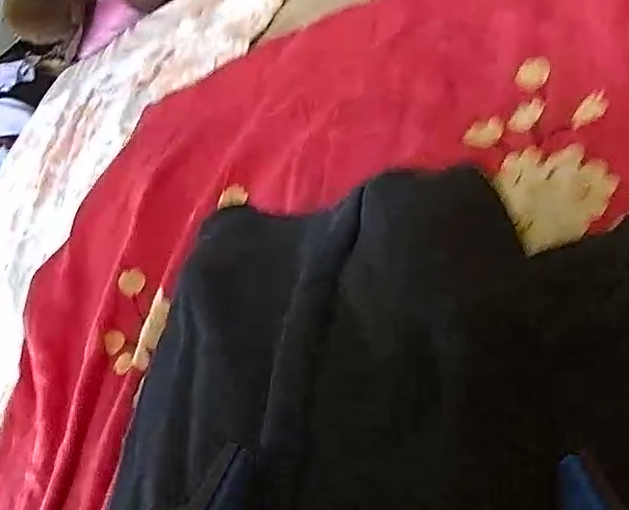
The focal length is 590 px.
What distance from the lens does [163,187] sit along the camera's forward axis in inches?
15.20

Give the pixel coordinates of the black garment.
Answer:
(461, 352)

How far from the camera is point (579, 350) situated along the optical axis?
0.405 ft

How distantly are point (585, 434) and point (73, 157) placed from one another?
2.215 feet

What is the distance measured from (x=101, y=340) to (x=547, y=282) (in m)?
0.285

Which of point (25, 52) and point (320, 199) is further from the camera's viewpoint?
point (25, 52)

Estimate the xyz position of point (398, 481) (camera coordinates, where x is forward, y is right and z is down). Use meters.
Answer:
(0.113, 0.016, 0.046)

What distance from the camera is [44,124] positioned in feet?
2.979

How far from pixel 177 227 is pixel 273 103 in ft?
0.329

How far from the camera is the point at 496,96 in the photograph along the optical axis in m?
0.269

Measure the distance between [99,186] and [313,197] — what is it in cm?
22.6

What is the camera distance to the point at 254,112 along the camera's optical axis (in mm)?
384

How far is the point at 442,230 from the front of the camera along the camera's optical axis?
0.141 meters

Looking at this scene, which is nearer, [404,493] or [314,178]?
[404,493]

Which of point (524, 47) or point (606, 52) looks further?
point (524, 47)

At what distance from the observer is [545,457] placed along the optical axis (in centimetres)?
11.0

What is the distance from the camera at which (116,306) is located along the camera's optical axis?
1.160 ft

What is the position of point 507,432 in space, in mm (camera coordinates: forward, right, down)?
(113, 39, 37)
